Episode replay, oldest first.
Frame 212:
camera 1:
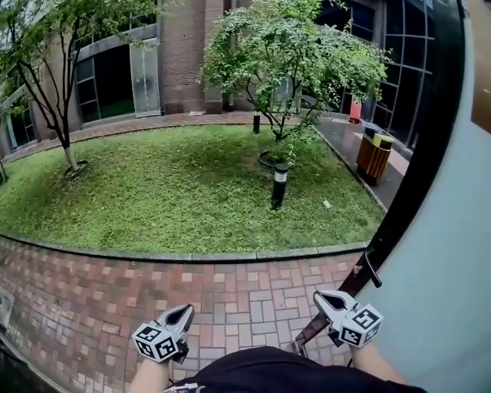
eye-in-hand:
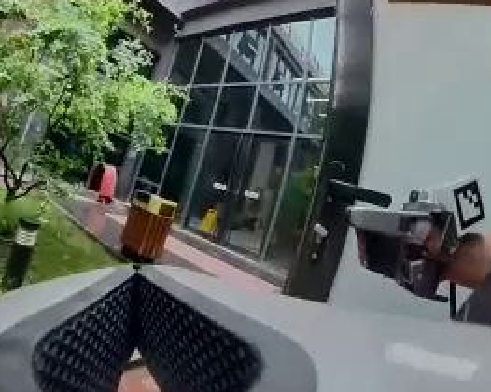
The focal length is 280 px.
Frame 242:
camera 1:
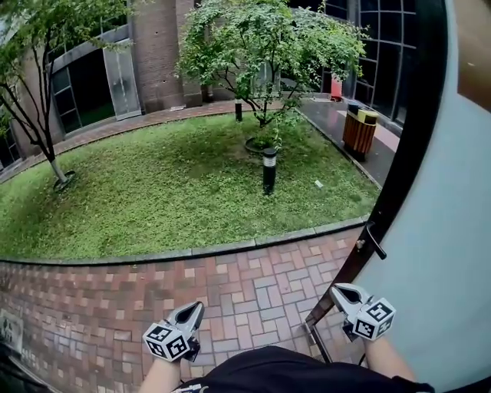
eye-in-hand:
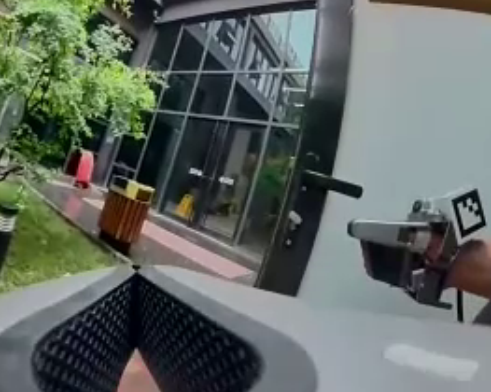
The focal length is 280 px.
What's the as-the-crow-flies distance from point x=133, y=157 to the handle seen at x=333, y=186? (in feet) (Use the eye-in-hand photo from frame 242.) 22.2 feet
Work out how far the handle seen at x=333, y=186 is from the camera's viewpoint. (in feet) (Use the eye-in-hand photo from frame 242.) 2.0 feet
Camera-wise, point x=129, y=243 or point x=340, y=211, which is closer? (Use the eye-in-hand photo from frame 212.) point x=340, y=211
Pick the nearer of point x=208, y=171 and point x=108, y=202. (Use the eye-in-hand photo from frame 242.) point x=108, y=202
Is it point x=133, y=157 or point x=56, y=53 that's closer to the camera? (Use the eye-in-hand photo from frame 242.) point x=56, y=53
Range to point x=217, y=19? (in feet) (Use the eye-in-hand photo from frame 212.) 20.3 feet
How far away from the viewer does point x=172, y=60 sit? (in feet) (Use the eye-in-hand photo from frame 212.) 23.2 feet
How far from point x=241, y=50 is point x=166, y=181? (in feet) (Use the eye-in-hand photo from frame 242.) 11.3 feet
